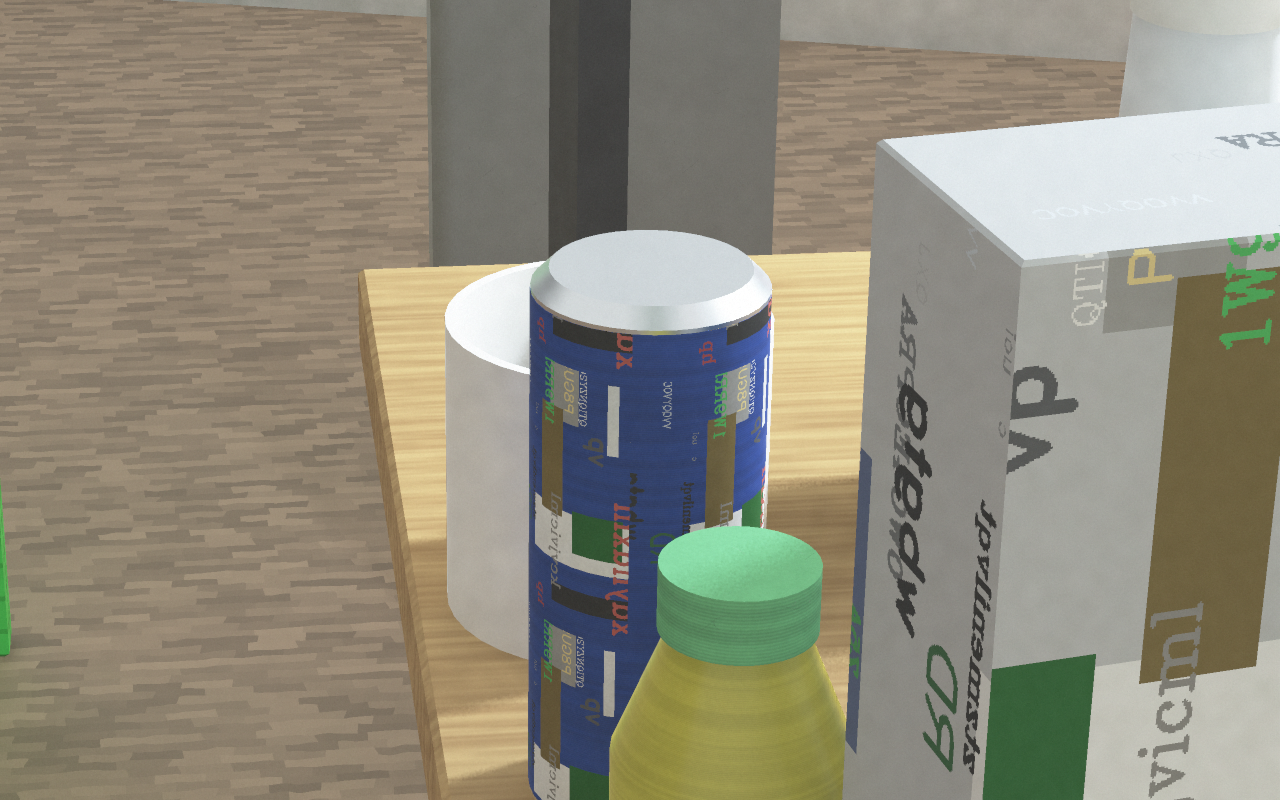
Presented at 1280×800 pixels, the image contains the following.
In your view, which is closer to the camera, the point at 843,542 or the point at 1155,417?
the point at 1155,417

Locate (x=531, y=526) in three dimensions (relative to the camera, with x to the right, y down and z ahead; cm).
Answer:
(-2.4, 2.8, 69.4)

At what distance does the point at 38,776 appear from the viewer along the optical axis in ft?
7.149

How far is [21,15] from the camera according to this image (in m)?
3.813

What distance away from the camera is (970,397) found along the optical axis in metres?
0.474

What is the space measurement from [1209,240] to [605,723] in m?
0.269

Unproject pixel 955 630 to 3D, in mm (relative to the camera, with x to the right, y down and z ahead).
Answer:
(50, 37, 490)

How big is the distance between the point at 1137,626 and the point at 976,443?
0.132 ft

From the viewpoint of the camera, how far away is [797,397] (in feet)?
3.089

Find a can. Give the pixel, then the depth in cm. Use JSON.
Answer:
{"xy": [629, 465], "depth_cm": 66.6}

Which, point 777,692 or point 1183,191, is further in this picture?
point 777,692

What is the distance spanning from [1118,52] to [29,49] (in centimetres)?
130.4

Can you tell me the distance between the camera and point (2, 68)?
3623 mm

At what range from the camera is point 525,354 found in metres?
0.830

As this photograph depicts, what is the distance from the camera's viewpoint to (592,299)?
658 mm

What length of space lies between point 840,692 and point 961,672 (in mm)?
288

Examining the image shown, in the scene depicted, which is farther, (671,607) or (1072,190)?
(671,607)

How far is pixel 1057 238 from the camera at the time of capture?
45.9 cm
